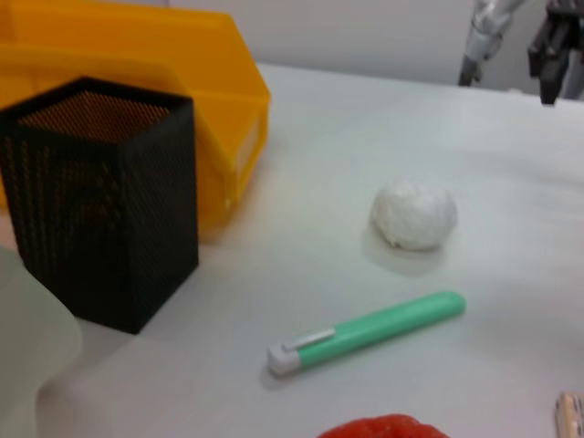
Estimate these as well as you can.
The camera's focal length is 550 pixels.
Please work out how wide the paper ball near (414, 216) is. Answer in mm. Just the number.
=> 56
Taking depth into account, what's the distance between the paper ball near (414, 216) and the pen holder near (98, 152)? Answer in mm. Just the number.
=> 203
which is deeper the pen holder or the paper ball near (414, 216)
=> paper ball
